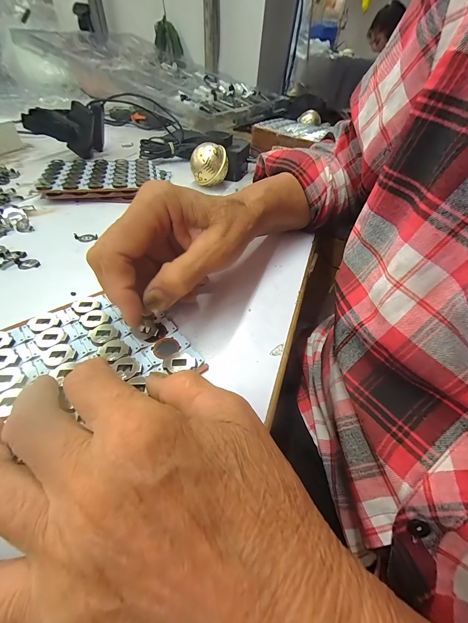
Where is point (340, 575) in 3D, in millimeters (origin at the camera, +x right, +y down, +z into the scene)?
(35, 87, 84)

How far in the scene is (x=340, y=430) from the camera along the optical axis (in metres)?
0.21

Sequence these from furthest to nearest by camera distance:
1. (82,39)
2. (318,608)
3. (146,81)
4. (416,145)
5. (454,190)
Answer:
(82,39) > (146,81) > (416,145) > (454,190) > (318,608)

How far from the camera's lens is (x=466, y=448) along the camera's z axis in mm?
161

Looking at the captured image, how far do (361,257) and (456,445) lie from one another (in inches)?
5.78

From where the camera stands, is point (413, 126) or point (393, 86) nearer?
point (413, 126)

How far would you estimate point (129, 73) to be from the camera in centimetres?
58.2

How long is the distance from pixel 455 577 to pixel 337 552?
0.476ft

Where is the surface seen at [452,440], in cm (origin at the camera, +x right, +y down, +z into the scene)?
(14.2, 8.4, 16.7)

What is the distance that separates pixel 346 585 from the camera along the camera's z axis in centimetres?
8.2

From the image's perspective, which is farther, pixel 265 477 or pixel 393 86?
pixel 393 86

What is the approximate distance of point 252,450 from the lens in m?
0.10

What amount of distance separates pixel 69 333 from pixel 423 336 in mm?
250

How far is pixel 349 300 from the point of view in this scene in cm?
21.7

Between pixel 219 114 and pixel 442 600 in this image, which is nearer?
pixel 442 600

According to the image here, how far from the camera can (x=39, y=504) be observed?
0.09 metres

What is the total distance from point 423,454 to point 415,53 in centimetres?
26.8

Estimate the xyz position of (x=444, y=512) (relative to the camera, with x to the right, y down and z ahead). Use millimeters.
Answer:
(125, 119, 152)

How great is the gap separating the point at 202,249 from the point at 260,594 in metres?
0.16

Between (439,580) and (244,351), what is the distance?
0.603 feet

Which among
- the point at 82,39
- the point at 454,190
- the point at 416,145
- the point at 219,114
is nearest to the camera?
the point at 454,190

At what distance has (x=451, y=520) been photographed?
0.490ft

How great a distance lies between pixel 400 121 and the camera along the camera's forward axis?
193 millimetres
